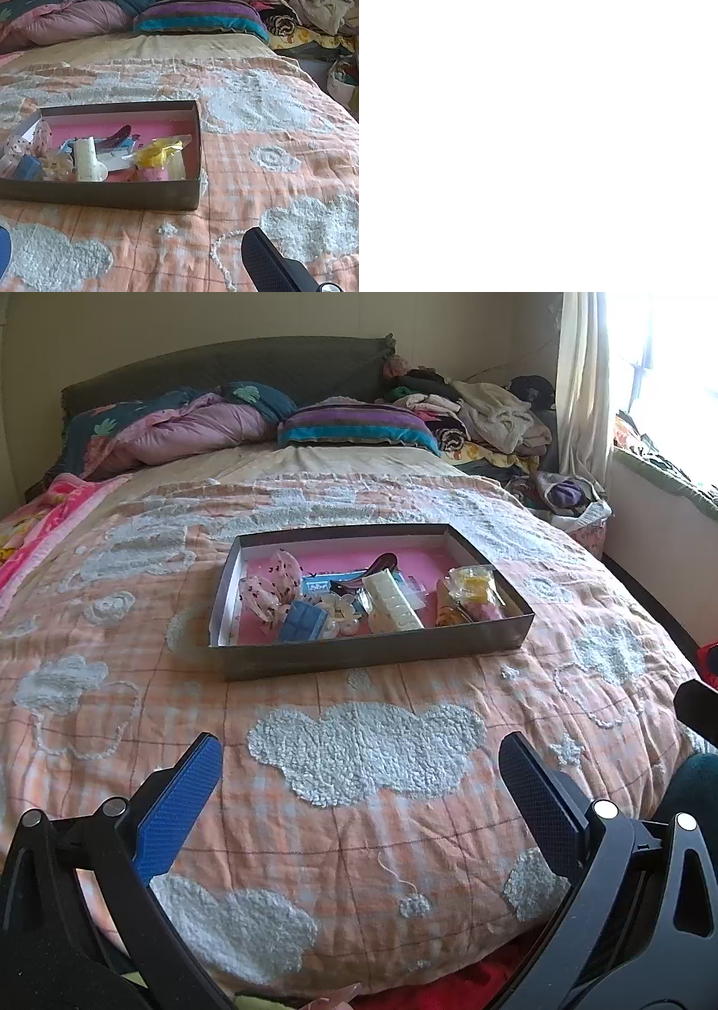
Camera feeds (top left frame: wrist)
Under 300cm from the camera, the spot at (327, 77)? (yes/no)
yes
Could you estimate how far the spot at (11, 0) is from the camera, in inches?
approx. 50.1in
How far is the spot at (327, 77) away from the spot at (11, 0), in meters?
approx. 1.928m
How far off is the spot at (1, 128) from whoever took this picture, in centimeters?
approx. 51.4cm
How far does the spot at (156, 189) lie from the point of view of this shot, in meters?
approx. 0.307m
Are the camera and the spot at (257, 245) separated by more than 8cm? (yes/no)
yes
